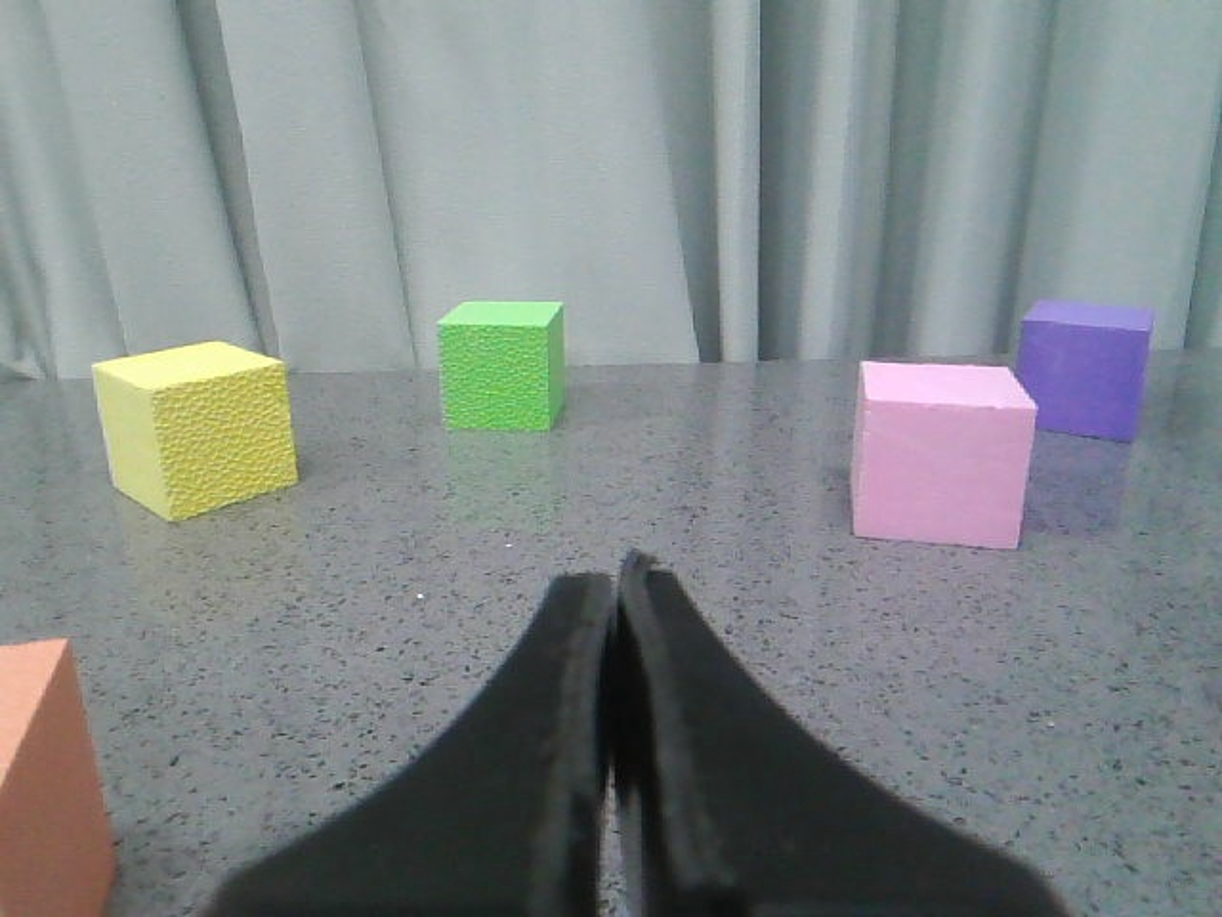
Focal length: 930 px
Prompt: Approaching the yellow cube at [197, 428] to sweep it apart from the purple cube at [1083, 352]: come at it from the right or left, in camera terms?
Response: right

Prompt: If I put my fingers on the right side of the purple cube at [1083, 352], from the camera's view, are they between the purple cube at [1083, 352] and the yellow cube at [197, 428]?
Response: no

